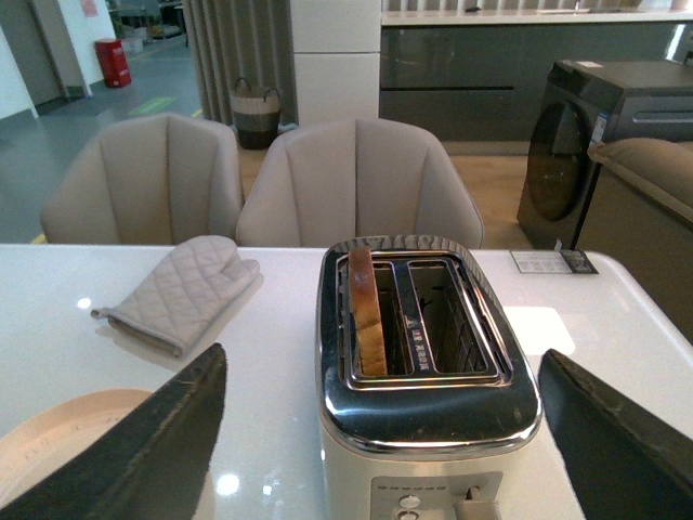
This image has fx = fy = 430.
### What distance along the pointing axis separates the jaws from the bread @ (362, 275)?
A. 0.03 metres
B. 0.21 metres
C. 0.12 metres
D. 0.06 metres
B.

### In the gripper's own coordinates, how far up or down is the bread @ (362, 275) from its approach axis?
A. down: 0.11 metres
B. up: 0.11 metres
A.

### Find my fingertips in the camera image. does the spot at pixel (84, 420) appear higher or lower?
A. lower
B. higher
A.

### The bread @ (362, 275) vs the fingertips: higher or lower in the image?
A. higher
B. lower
A.

